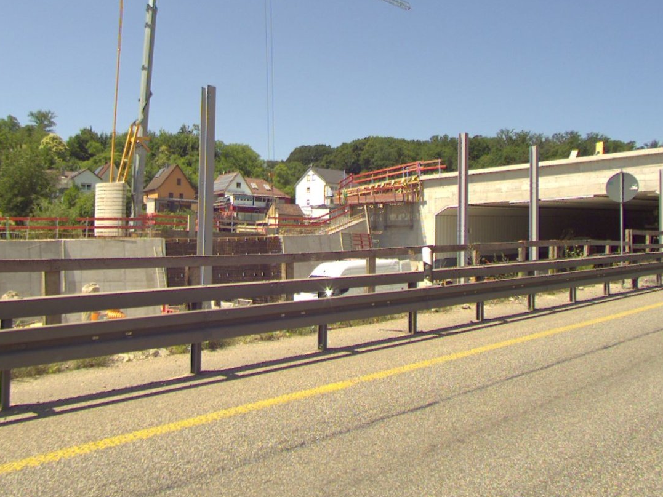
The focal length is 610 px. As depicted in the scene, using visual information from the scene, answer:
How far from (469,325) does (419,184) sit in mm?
40794

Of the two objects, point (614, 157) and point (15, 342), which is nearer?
point (15, 342)

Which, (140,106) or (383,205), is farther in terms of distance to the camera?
(383,205)

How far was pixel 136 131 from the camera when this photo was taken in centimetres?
4548

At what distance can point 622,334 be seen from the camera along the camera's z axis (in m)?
9.52

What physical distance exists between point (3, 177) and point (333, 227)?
4101cm

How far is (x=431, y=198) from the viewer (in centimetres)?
4961

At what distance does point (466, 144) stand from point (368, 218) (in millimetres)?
30817

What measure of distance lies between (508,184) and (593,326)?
3692 cm

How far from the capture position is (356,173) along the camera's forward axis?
181 ft

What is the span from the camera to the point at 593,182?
42094 mm

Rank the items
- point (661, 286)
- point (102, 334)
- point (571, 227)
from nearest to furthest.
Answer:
1. point (661, 286)
2. point (102, 334)
3. point (571, 227)

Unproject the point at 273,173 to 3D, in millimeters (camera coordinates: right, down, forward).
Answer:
(-5574, -6757, 57003)

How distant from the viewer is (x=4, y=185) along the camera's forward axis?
61.8 m

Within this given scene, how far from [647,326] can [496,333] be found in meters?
2.63

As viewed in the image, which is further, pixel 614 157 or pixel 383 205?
pixel 383 205

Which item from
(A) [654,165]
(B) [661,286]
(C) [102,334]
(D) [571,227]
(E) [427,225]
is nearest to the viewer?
(B) [661,286]

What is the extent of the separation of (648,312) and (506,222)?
4676 cm

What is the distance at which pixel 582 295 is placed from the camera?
14672mm

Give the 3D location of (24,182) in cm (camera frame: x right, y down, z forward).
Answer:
(-3316, -688, 6188)

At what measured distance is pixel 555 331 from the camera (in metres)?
9.82

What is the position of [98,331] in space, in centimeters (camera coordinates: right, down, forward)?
(-1001, 349, 2528)

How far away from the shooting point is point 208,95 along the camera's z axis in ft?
39.3
